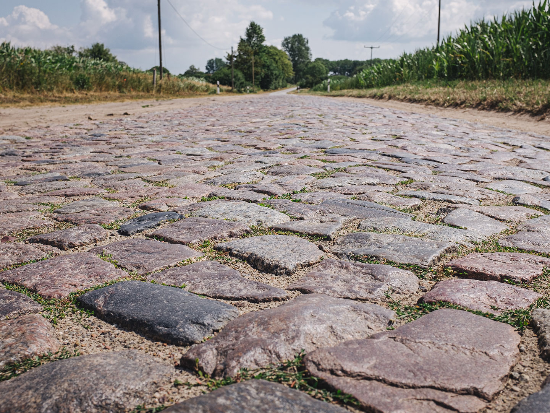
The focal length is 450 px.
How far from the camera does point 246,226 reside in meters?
2.20

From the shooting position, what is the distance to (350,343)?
1181mm

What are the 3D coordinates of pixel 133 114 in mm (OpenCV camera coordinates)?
(-3001, -1962, 9508)

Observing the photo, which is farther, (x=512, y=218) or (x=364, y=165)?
(x=364, y=165)

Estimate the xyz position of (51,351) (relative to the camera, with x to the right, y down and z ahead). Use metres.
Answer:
(-0.59, 0.38, 1.18)

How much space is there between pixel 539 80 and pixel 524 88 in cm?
125

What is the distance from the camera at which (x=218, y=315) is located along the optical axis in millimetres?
1337

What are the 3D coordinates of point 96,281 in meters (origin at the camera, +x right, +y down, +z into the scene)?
(-0.64, 0.27, 1.61)

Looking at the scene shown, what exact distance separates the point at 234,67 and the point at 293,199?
5915 cm

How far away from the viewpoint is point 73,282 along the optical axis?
5.23ft

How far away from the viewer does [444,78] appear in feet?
50.2

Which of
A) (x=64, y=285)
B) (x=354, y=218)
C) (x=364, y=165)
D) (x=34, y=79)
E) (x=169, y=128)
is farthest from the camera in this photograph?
(x=34, y=79)

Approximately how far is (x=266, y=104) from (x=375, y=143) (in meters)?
7.85

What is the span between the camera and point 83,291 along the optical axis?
153cm

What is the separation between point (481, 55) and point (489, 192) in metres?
11.8

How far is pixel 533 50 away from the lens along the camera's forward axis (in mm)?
11197

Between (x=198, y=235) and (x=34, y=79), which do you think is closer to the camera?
(x=198, y=235)

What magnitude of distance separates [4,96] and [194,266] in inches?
496

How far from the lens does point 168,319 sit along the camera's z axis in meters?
1.31

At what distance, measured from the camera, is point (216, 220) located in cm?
230

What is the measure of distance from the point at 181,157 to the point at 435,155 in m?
2.47

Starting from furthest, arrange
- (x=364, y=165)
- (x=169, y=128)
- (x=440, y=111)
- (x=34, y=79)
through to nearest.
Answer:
1. (x=34, y=79)
2. (x=440, y=111)
3. (x=169, y=128)
4. (x=364, y=165)

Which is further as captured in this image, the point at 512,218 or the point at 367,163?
the point at 367,163
